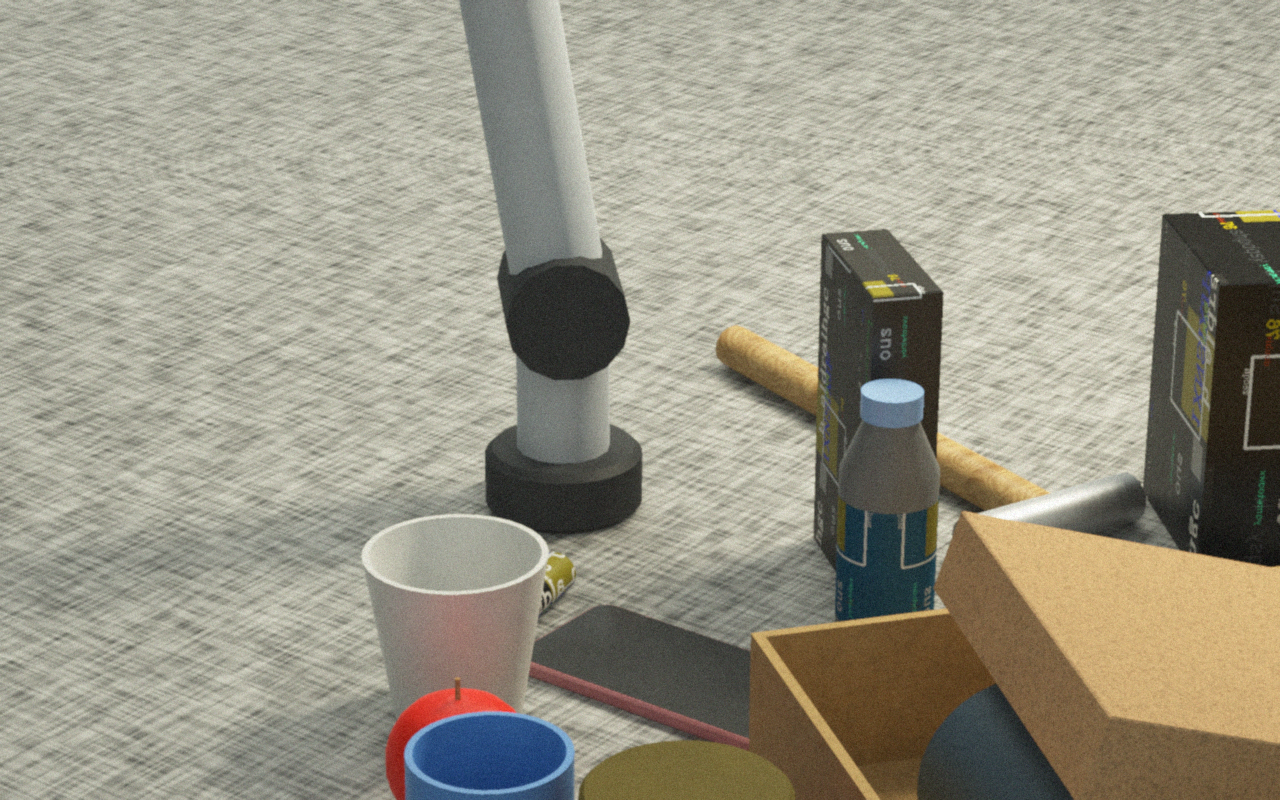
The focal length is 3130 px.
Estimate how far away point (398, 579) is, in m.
1.479
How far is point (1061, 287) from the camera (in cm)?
201.0
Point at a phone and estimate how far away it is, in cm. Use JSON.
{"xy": [651, 671], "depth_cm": 149.9}
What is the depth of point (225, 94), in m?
2.394
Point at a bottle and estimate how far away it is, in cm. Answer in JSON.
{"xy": [887, 508], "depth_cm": 149.6}
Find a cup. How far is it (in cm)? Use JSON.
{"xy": [456, 621], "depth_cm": 141.7}
